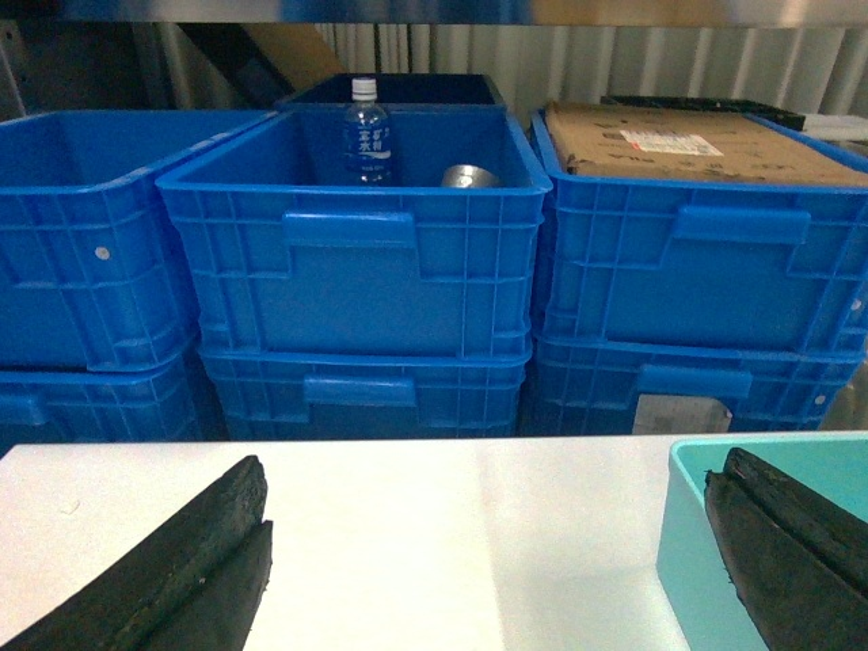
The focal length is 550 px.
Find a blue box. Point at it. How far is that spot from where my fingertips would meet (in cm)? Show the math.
Where the fingertips would meet: pixel (493, 463), depth ≈ 10.0 cm
Blue box: pixel (312, 261), depth ≈ 45.6 cm
Ahead = object depth - fingertip depth = 45.6 - 10.0 = 35.6 cm
Right of the fingertips ≈ -12.0 cm
Down from the fingertips ≈ -8.8 cm
Distance = sqrt(ahead^2 + right^2 + down^2) = sqrt(35.6^2 + (-12.0)^2 + (-8.8)^2) = 38.6 cm
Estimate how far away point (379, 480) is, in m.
0.45
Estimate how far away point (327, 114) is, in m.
0.77
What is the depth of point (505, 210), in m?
0.43
